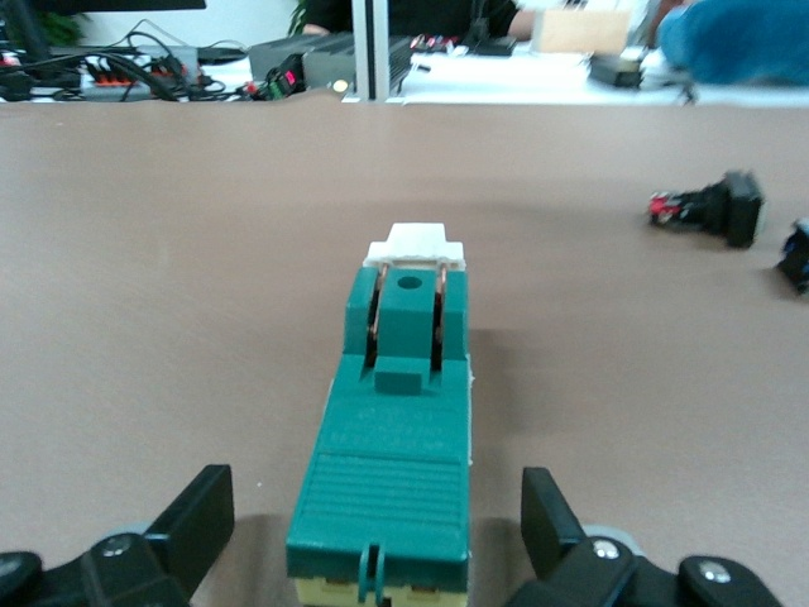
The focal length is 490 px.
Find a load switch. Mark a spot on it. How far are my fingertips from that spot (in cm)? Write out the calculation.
Where the fingertips would meet: pixel (377, 494), depth ≈ 16.4 cm
Load switch: pixel (391, 455), depth ≈ 13.2 cm
Ahead = object depth − fingertip depth = 13.2 − 16.4 = -3.2 cm
Right of the fingertips ≈ 0.6 cm
Down from the fingertips ≈ -2.3 cm
Total distance = √(ahead² + right² + down²) = √((-3.2)² + 0.6² + (-2.3)²) = 4.0 cm
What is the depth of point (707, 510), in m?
0.15
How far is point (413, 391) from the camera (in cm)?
15.0
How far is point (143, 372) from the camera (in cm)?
20.9
